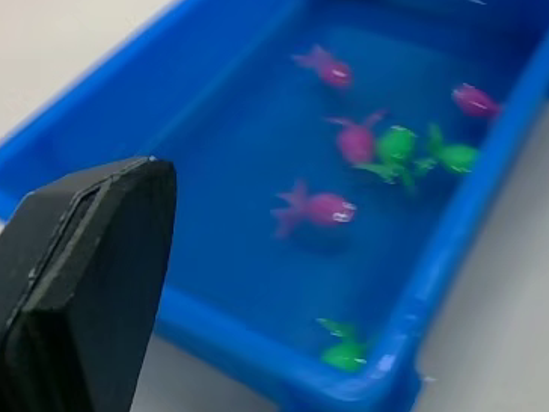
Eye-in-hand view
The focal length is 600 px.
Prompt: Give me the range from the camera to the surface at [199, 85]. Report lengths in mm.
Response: 355 mm

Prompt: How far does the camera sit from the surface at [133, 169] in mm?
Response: 82 mm

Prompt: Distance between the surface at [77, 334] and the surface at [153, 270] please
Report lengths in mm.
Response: 25 mm

